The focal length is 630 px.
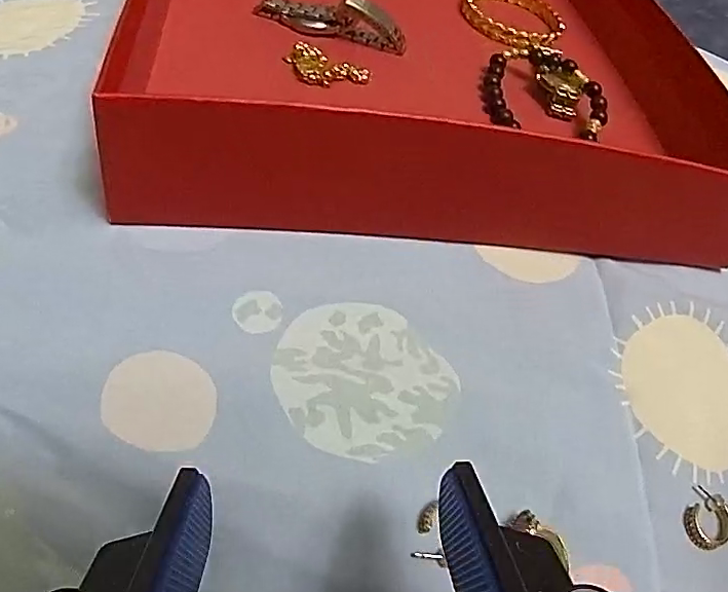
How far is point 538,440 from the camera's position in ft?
0.574

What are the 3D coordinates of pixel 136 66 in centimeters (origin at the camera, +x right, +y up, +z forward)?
(-7.9, 8.2, 20.4)

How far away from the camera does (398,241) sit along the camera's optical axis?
208mm

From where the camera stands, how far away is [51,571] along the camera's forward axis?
0.407 feet

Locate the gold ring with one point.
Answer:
[535, 529]

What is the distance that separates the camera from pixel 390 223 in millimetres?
201

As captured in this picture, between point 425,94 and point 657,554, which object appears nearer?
point 657,554

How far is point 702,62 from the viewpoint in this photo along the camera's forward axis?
248mm

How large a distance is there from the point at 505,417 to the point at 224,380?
8.0 cm

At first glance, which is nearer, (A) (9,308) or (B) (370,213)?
(A) (9,308)

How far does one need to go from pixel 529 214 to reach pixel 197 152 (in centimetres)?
10.6

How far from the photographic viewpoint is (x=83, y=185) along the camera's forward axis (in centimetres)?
19.4

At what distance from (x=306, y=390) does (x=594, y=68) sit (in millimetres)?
251

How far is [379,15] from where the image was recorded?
0.268 m

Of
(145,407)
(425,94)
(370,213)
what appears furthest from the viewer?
(425,94)

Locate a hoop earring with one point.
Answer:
(707, 520)

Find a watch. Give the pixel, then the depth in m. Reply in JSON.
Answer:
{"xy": [330, 16], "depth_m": 0.271}

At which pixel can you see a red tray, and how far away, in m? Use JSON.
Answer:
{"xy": [408, 192], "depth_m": 0.190}

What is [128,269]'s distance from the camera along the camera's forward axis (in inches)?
7.03

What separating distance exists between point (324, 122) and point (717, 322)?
0.555ft

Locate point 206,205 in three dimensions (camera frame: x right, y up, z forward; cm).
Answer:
(-4.7, 2.8, 18.6)
